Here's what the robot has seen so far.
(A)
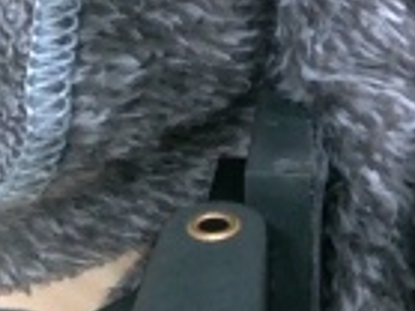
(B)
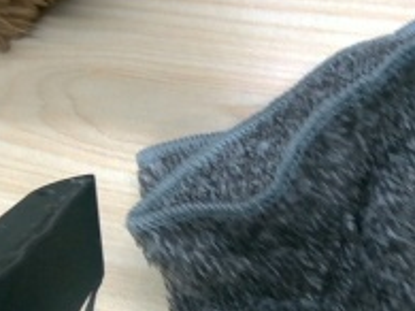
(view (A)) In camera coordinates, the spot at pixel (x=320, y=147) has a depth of 8.5 cm.
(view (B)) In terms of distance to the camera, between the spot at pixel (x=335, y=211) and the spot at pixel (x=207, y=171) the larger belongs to the spot at pixel (x=207, y=171).
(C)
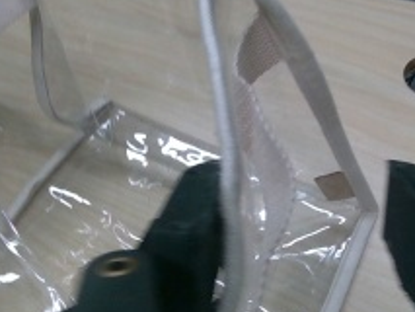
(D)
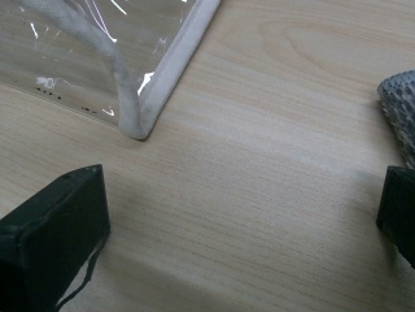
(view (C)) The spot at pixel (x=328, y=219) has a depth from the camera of 28.5 cm.
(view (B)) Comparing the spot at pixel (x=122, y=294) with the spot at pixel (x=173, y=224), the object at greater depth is the spot at pixel (x=122, y=294).
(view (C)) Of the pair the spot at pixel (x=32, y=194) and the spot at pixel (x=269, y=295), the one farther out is the spot at pixel (x=32, y=194).
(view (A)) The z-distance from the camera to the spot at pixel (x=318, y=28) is 8.4 cm.
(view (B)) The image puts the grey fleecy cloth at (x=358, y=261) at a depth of 14.3 cm.
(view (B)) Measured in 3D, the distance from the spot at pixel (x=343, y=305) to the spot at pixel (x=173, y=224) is 6.1 cm.
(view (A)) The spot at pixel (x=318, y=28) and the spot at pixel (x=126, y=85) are 2.7 cm apart.
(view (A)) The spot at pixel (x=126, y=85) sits 9.0 cm from the camera.
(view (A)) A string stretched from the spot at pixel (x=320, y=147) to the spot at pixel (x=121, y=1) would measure 3.2 cm.
